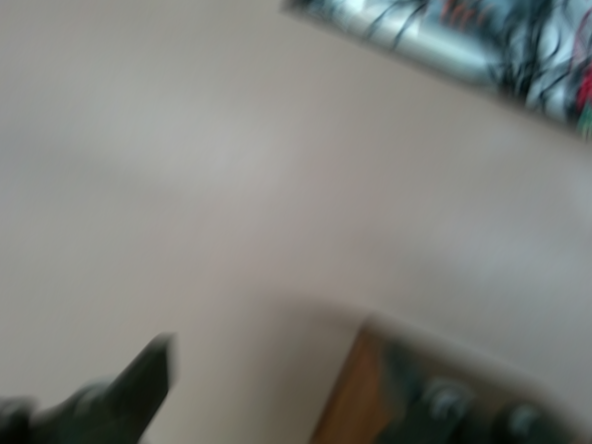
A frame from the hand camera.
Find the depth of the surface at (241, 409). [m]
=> 0.522
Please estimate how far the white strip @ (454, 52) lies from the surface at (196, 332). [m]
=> 0.534
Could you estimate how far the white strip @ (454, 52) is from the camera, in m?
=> 0.486
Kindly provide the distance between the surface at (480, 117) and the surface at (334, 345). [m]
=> 0.373
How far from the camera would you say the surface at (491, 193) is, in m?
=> 0.486
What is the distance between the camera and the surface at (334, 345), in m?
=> 0.510
